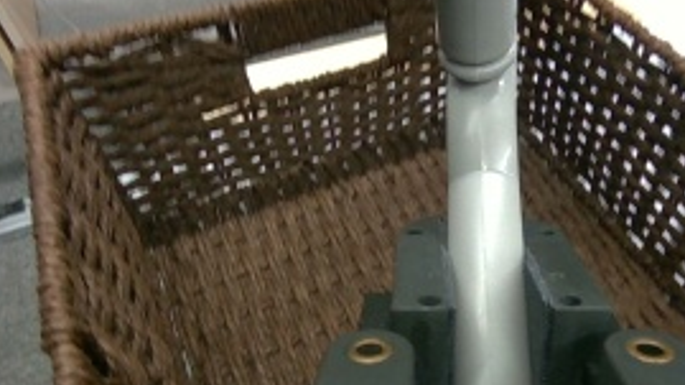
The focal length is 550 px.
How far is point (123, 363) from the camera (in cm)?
18.0
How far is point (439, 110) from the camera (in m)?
0.361
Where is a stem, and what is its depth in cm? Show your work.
Pixel: (482, 251)
Edge pixels: (449, 225), (521, 222)
Size in pixels = sqrt((521 - 449)**2 + (225 - 222)**2) = 72 px
Real size ~ 1.3 cm
Depth = focal length * real size / size in pixels = 550 * 1.3 / 72 = 9.9 cm
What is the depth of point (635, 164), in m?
0.288
